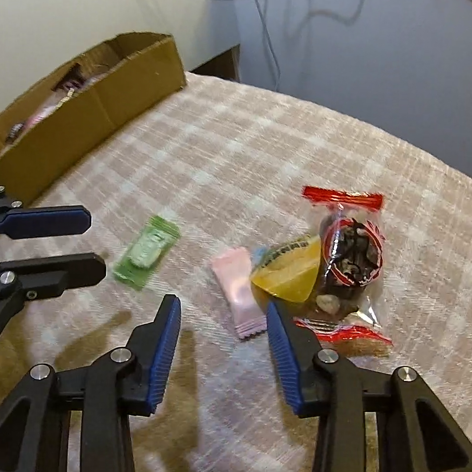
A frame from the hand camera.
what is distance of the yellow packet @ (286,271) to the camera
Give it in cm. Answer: 12.2
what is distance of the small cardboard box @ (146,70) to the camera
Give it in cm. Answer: 22.8
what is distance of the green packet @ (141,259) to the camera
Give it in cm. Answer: 16.3
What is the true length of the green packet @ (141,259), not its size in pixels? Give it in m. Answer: 0.048
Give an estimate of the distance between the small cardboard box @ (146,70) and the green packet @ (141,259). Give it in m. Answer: 0.189
